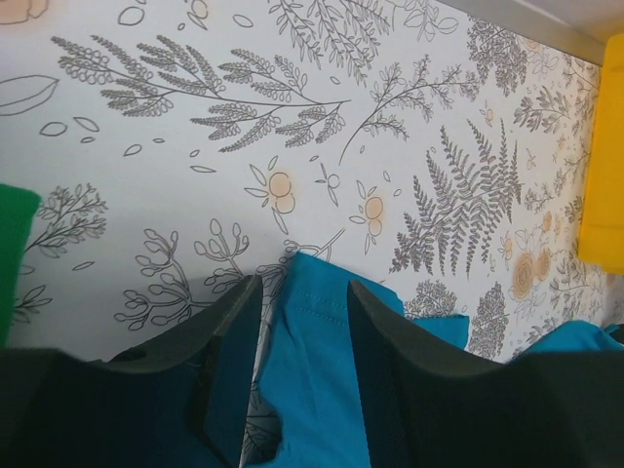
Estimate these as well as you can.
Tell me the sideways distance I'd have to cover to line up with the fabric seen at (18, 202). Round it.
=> Left: 0.06 meters
